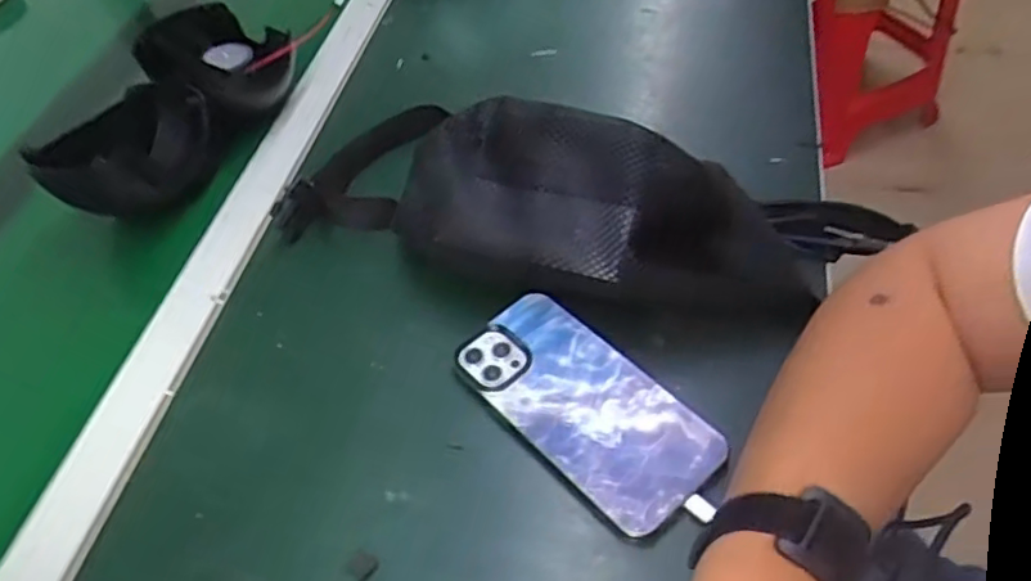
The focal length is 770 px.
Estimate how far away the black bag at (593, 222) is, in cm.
47.9
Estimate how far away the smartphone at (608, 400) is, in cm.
44.9
